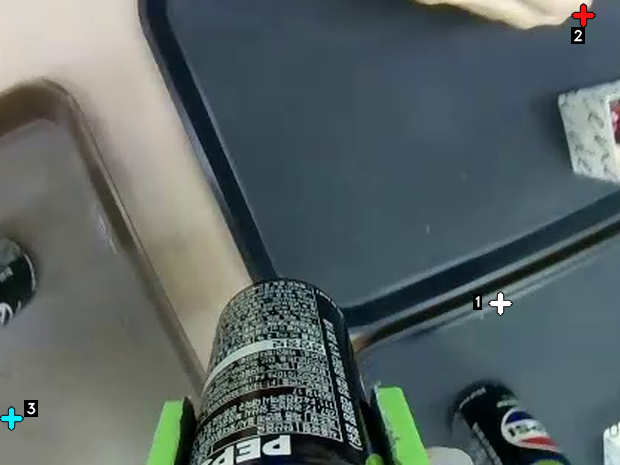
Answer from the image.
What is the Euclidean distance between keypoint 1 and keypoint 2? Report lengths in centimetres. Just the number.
20.0
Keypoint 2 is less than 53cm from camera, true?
yep
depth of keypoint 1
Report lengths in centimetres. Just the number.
34.0
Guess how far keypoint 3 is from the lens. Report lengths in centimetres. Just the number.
31.4
